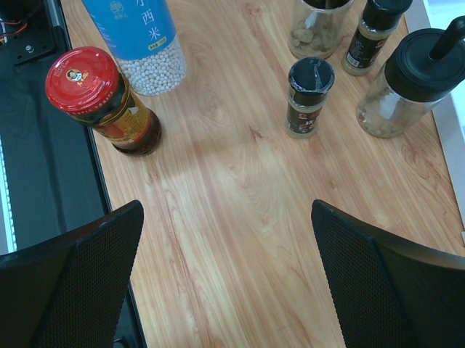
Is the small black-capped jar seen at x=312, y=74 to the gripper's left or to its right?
right
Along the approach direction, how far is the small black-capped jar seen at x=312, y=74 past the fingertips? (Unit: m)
0.150
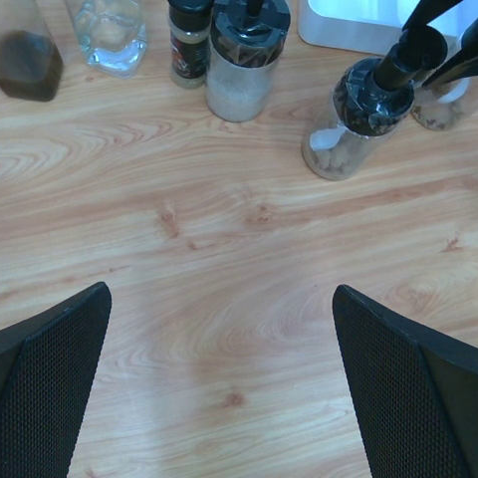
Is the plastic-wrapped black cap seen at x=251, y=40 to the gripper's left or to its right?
right
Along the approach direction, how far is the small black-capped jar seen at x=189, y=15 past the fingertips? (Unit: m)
0.255
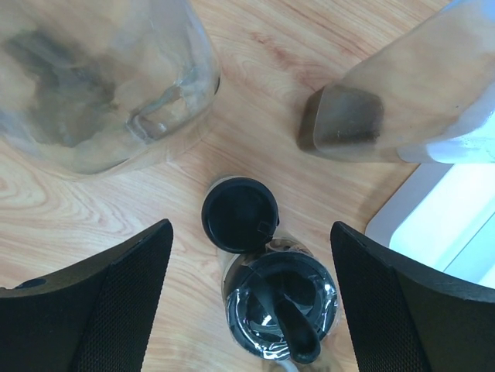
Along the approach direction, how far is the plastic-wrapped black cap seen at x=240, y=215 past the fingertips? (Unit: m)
0.013
